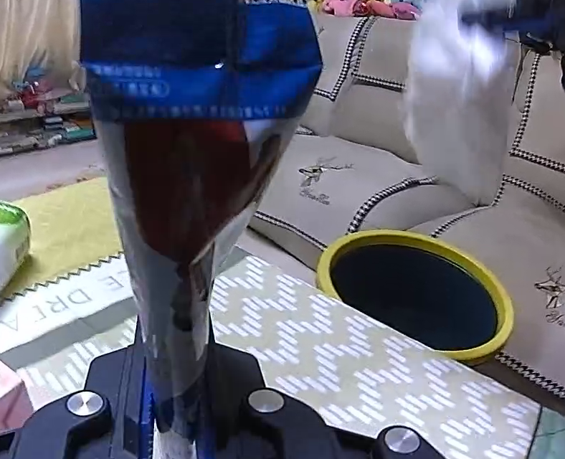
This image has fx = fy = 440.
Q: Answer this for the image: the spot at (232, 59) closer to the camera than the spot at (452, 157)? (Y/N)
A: Y
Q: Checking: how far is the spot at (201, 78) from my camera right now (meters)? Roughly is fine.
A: approx. 0.05 m
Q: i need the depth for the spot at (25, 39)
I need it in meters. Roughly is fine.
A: approx. 2.21 m
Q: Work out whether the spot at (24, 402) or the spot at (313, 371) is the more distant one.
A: the spot at (313, 371)
